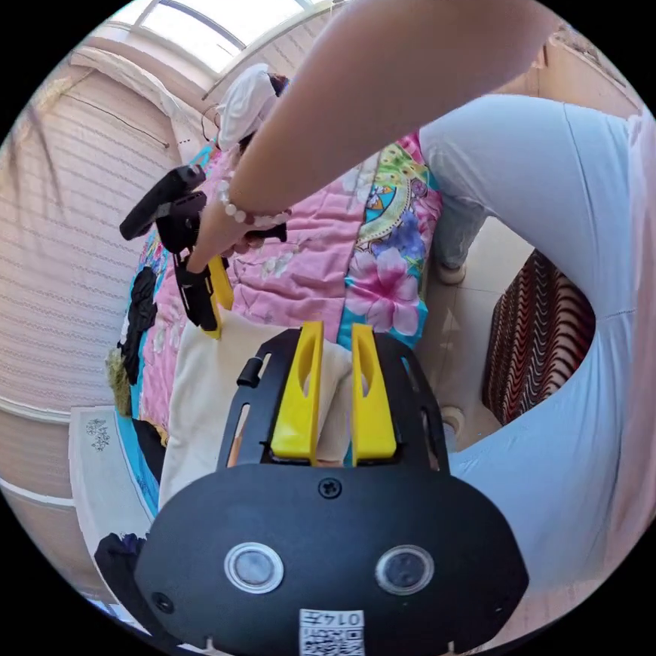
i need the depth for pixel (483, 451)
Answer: Approximately 178 mm.
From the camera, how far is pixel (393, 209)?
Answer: Approximately 306 mm.
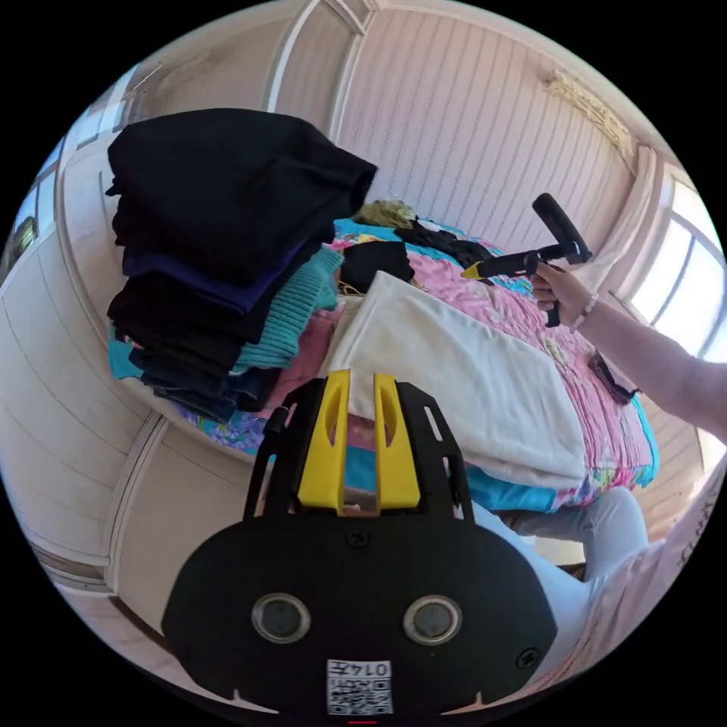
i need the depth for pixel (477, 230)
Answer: Approximately 1694 mm.
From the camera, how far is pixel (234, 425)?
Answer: Approximately 346 mm.
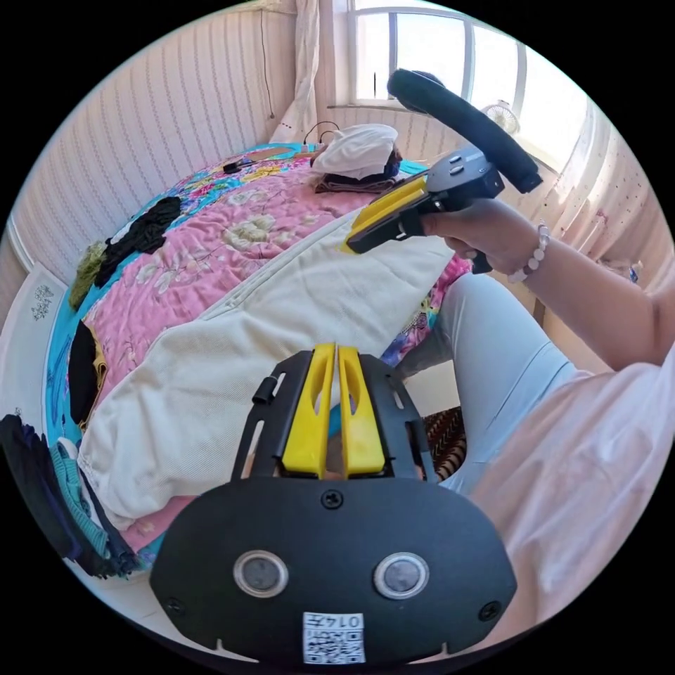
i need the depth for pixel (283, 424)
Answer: Approximately 73 mm.
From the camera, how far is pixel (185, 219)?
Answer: Approximately 633 mm.
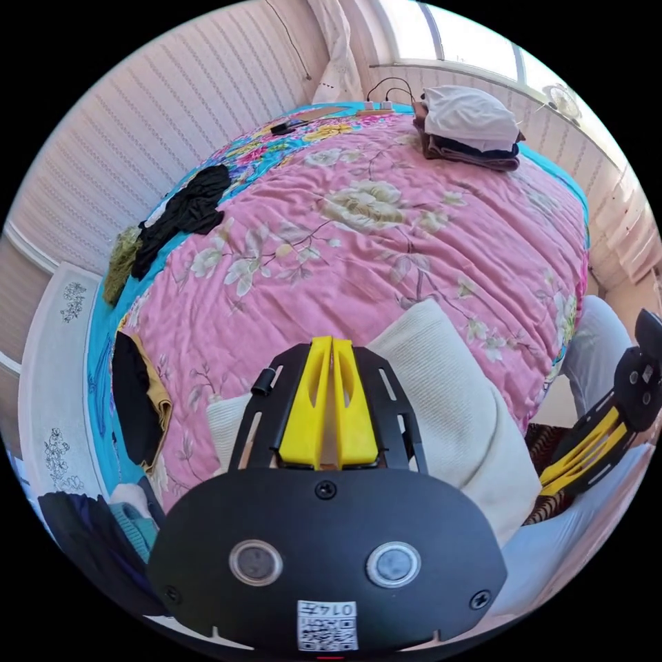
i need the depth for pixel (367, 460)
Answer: Approximately 60 mm.
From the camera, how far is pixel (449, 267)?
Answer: Approximately 280 mm.
